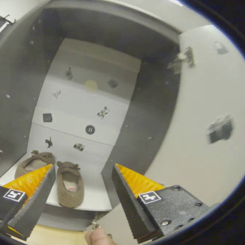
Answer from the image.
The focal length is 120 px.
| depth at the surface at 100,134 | 17.1 inches |
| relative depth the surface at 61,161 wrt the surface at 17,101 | 7.5 inches |
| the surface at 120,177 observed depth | 4.6 inches |
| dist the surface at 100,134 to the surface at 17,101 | 12.2 inches |
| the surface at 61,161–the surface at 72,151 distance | 2.7 inches |
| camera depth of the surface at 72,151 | 16.2 inches |
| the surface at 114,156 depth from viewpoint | 16.5 inches |
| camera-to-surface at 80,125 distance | 15.9 inches |
